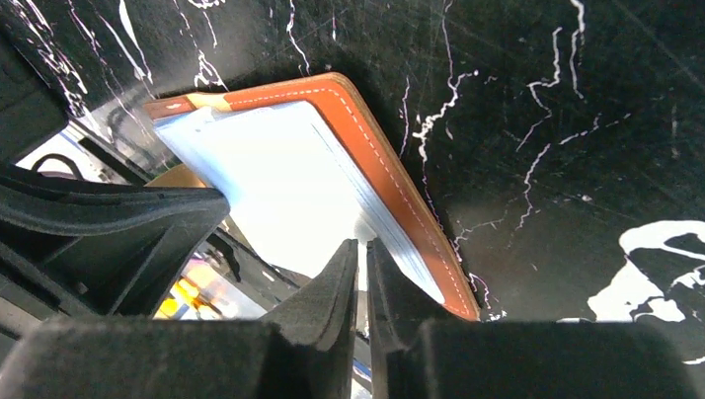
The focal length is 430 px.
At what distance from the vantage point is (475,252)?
131 mm

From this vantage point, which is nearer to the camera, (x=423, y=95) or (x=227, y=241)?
(x=423, y=95)

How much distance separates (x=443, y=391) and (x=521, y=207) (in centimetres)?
8.2

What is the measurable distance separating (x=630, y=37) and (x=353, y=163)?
78 mm

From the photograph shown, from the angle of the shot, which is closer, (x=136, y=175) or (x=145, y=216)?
(x=145, y=216)

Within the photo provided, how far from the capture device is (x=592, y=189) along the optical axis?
87 mm

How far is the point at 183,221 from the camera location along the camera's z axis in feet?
0.682

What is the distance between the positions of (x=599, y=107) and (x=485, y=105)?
0.022 m

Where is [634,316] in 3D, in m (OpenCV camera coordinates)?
(0.072, 0.030, 0.106)

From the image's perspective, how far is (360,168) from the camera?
0.127 m

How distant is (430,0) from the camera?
0.262 feet

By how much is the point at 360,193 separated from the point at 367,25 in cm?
5.6

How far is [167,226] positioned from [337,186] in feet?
0.336

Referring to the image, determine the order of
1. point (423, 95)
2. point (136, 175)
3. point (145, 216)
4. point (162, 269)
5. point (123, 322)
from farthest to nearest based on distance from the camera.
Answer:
point (136, 175), point (162, 269), point (145, 216), point (423, 95), point (123, 322)

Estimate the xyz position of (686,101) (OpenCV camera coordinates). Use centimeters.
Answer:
(5.2, -1.5, 6.4)

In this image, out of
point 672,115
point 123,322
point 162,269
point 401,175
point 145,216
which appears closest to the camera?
point 123,322

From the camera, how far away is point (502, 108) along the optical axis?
0.087 metres

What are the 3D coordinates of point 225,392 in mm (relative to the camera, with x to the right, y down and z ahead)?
(-9, 14, 31)

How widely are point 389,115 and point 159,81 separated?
0.425 ft

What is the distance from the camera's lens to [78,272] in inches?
6.76

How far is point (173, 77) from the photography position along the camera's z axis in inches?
7.07

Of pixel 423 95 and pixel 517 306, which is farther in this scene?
pixel 517 306

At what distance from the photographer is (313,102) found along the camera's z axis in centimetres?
11.9
